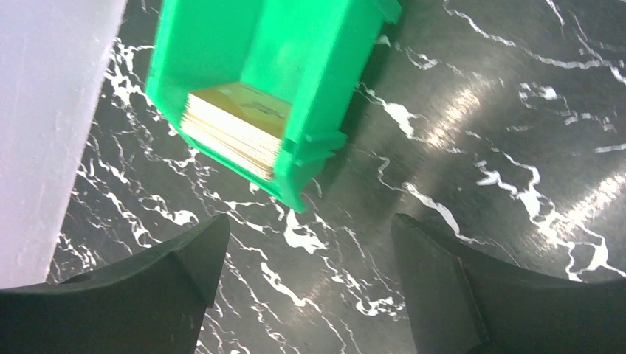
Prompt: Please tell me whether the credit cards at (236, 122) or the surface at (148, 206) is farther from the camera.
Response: the surface at (148, 206)

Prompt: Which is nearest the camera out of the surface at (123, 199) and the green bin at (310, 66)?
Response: the green bin at (310, 66)

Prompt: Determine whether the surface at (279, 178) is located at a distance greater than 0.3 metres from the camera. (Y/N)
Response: N

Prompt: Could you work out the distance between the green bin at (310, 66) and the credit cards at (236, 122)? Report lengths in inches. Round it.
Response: roughly 3 inches

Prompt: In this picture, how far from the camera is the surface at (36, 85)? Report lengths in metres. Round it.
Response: roughly 0.32 metres

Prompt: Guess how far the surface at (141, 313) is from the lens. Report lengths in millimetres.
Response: roughly 74 millimetres

